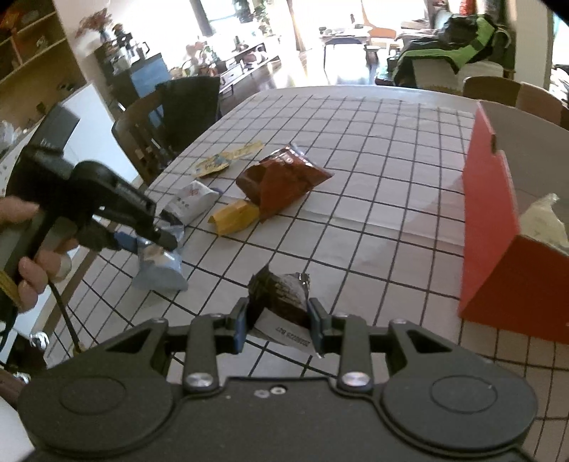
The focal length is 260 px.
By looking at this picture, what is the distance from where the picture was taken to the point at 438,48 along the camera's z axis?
44.00 inches

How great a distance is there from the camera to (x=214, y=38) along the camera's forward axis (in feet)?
8.449

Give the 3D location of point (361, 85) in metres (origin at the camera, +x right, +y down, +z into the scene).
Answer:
(0.186, -0.355, 0.504)

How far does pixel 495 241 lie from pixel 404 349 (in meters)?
0.124

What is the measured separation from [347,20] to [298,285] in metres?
4.483

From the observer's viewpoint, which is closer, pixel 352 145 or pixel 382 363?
pixel 382 363

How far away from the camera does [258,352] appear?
205mm

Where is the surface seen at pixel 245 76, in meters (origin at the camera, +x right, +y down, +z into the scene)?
(-0.450, -2.248, 3.058)

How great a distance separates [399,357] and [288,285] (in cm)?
6.6

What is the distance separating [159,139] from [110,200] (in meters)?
0.995

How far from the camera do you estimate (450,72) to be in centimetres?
115.4

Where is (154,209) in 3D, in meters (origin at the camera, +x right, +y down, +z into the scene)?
(-0.105, -0.027, 0.204)

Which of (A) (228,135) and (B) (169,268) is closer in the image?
(B) (169,268)

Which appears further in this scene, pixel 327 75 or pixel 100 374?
pixel 327 75

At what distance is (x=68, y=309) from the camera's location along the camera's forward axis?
0.281m

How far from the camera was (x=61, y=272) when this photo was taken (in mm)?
162

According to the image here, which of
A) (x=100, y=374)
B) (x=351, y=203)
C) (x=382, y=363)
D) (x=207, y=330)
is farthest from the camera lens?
(x=351, y=203)

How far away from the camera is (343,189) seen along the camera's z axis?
0.301m

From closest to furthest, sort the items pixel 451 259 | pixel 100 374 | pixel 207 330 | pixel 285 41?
pixel 100 374
pixel 207 330
pixel 451 259
pixel 285 41

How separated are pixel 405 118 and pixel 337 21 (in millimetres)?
4233

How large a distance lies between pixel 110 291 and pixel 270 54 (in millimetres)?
4186

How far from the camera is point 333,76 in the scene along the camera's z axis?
2.685 metres

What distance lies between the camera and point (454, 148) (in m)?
0.308
